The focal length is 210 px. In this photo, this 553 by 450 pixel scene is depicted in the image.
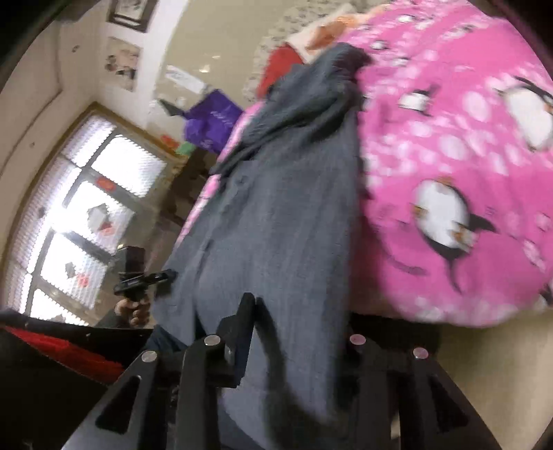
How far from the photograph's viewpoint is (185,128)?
924 mm

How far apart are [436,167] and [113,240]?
2.983 metres

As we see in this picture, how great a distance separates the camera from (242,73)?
1291 millimetres

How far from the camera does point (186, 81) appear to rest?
58.06 inches

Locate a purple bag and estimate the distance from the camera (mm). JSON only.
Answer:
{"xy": [214, 121], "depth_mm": 921}

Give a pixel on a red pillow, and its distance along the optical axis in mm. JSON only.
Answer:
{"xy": [280, 66], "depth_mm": 826}

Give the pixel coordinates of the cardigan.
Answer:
(283, 208)

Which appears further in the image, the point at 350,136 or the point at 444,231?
the point at 350,136

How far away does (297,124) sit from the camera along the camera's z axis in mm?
277

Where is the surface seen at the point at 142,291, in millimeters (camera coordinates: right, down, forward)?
(-314, 110, 416)

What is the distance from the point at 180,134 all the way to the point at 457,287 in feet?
9.753

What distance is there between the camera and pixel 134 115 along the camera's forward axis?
2082mm

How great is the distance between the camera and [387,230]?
10.0 cm

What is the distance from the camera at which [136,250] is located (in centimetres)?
43.5

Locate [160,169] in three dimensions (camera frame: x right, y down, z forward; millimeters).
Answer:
(-1669, -1063, 2563)

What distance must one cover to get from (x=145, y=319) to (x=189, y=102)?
2.222 m

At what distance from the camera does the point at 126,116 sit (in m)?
2.090

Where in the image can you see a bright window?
(80,215)

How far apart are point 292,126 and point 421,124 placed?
0.712ft

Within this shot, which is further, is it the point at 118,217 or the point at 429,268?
the point at 118,217

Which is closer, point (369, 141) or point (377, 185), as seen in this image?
point (377, 185)
